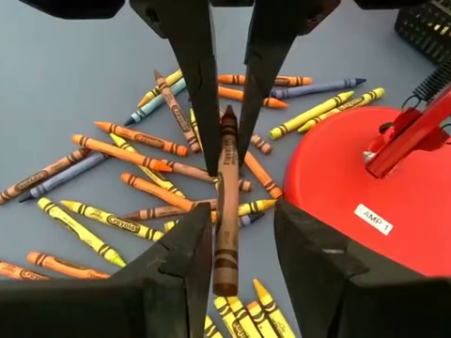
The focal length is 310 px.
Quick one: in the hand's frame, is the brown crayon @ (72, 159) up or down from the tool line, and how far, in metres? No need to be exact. Go 0.03m down.
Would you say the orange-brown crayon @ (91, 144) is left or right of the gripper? That's left.
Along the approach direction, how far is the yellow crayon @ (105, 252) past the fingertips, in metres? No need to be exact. That'd be 0.10m.
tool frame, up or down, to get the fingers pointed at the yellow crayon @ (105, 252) Shift down.
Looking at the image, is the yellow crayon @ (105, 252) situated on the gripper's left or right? Confirmed: left.
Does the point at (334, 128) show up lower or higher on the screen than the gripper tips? In the picture, the point at (334, 128) appears higher than the gripper tips.
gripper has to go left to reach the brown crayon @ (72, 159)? yes
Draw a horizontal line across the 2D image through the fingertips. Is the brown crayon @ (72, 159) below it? No.
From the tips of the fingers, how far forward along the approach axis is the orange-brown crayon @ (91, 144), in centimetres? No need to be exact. The orange-brown crayon @ (91, 144): 16cm.
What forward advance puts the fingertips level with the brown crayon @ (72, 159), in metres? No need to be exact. I'd say 0.15m.
